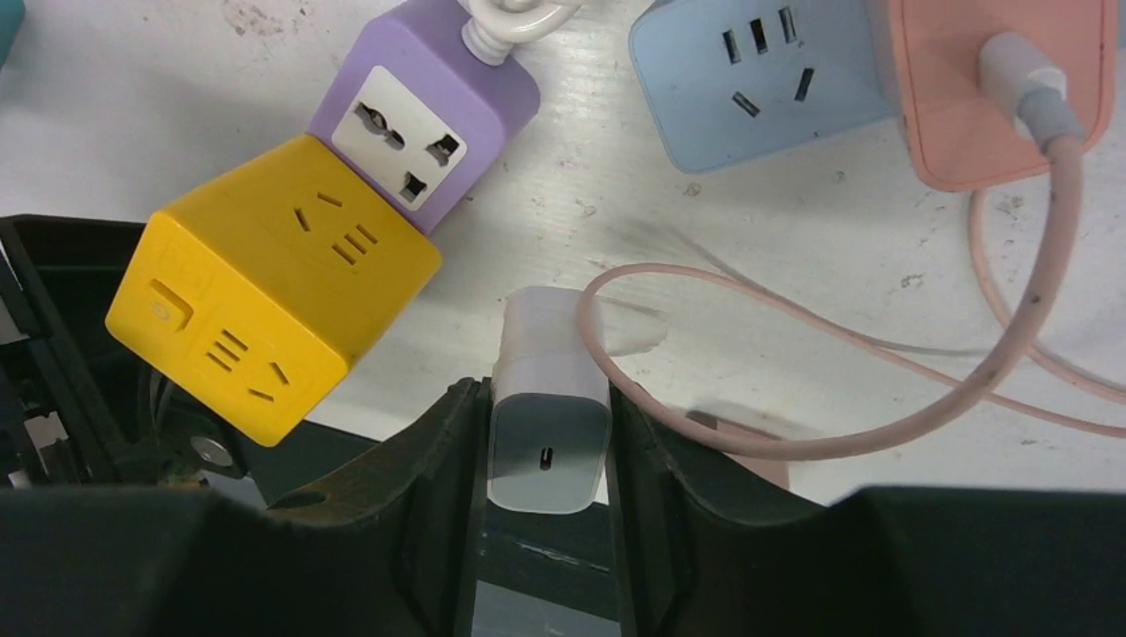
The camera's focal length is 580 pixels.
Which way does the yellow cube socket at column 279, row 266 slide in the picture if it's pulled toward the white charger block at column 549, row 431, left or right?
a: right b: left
a

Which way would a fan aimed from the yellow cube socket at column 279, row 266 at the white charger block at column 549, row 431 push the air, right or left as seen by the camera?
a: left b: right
b

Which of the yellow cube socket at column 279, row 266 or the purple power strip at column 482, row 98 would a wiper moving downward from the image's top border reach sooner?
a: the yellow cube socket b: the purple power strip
b

